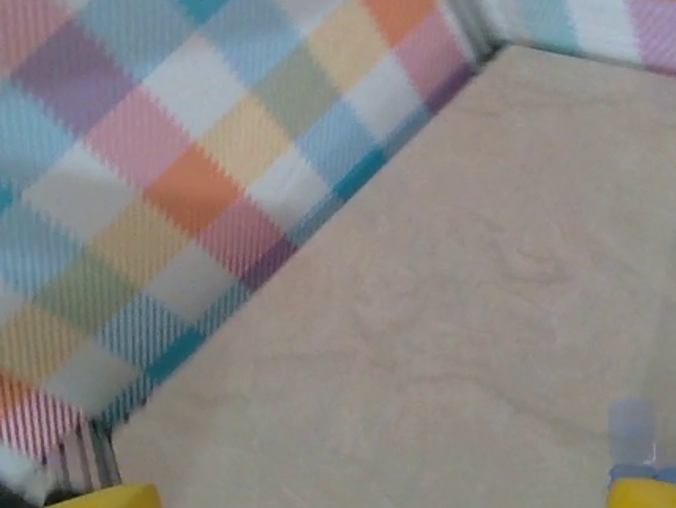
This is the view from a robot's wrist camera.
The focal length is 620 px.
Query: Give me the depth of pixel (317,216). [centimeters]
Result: 85.5 centimeters
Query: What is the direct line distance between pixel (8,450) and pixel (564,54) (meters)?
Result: 0.839 meters
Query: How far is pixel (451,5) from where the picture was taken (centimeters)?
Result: 81.4 centimeters
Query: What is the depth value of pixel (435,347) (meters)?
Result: 0.557 meters
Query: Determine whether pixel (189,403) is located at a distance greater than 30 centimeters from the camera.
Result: yes
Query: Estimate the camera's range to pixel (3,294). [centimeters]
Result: 70.9 centimeters
